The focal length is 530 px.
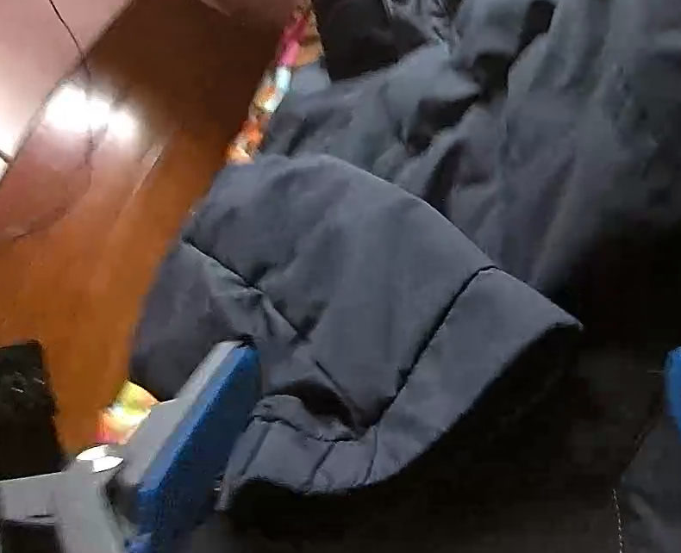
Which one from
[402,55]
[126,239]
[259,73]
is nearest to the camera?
[402,55]

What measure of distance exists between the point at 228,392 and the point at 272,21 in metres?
1.510

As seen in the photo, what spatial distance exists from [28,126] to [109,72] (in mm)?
246

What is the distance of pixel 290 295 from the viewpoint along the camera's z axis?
0.196 meters

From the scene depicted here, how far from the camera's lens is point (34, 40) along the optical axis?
3.678 feet

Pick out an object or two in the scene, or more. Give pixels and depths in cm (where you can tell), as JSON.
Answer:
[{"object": "cuff", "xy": [436, 394]}, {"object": "wooden headboard", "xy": [83, 170], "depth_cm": 108.7}]

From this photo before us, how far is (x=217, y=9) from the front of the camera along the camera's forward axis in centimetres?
135.3

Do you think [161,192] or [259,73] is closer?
[161,192]

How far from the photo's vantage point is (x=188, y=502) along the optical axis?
3.57 inches

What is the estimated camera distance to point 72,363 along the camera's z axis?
0.978 m

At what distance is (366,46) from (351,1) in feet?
0.138

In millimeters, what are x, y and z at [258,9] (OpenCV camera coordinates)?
(-268, -749, 1386)

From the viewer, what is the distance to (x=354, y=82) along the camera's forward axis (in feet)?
1.252

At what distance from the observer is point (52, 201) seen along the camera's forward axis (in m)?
1.041

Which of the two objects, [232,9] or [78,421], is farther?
[232,9]

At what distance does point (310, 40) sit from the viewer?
2.887ft

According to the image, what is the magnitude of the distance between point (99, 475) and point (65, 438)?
41.03 inches

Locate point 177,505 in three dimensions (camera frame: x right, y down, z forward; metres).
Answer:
(-0.031, 0.041, 0.086)
